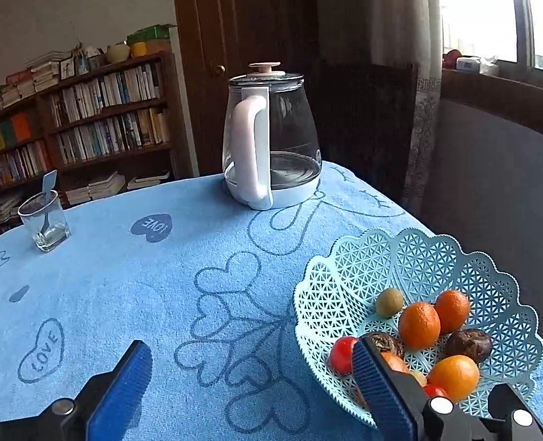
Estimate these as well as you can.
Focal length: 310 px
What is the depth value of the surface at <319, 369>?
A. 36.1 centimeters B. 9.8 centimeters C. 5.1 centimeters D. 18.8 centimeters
D
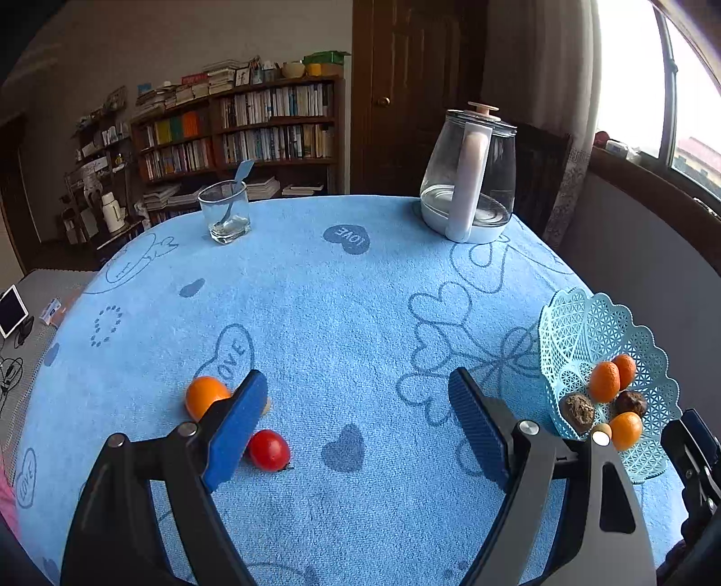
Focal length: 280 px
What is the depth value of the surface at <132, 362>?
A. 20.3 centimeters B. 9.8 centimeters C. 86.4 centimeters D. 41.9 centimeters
A
